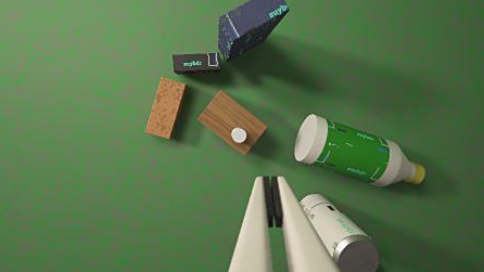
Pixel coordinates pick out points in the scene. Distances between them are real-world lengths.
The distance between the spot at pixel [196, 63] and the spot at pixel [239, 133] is 107mm.
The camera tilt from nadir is 10 deg.
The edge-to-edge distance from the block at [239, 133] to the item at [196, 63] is 27mm.
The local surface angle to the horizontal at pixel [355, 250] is 0 deg.
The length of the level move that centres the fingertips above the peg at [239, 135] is 14mm.
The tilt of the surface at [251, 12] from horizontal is 0 deg.
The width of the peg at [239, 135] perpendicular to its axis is 18mm.
